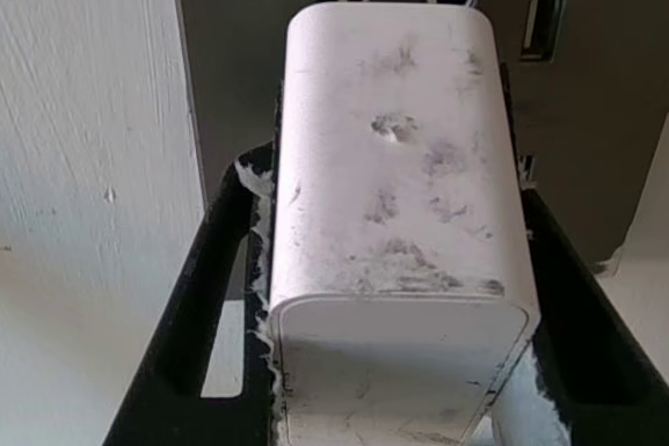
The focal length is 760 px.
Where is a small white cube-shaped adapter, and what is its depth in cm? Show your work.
Position in the image: (402, 321)
Edge pixels: (274, 227), (524, 227)
Apparent span = 524 − 274 = 250 px
Physical span ≈ 2.9 cm
Depth = focal length × physical span / apparent span = 760 × 2.9 / 250 = 8.8 cm
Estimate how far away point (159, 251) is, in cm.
16.4
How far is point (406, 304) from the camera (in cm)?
8.4
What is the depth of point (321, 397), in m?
0.100
